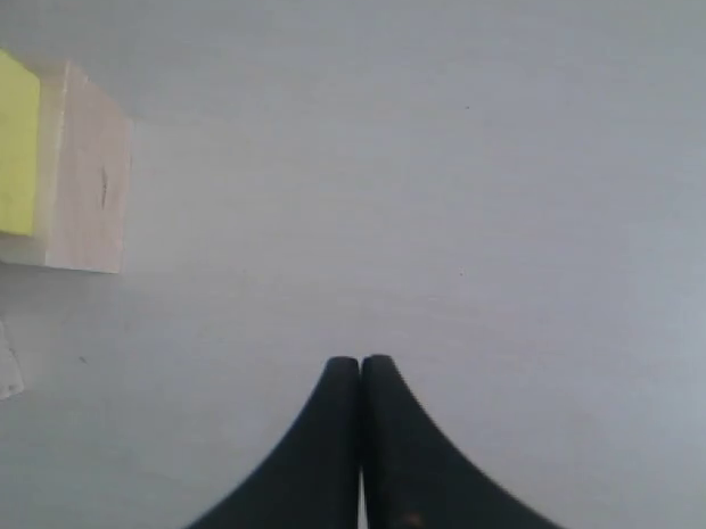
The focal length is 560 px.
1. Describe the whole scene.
Most of the view is a bare, light grey surface with a few small dark specks. At the upper left, a block with a yellow face and pale wooden sides is cut off by the edge, and a small whitish piece pokes in below it. Two dark gripper fingers come up from the bottom, close together and holding nothing visible.
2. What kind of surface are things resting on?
They are on a plain, smooth, pale grey surface, like a tabletop.
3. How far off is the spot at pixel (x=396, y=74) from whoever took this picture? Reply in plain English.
In this image, the depth of the spot at pixel (x=396, y=74) is roughly 301 millimetres.
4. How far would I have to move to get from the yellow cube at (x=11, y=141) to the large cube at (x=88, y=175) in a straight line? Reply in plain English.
The distance from the yellow cube at (x=11, y=141) to the large cube at (x=88, y=175) is 49 millimetres.
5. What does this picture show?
A dark gripper points over a mostly empty pale grey surface, with a yellow-faced wooden block partly in view at the left edge.
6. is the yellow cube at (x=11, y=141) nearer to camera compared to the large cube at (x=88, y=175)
yep
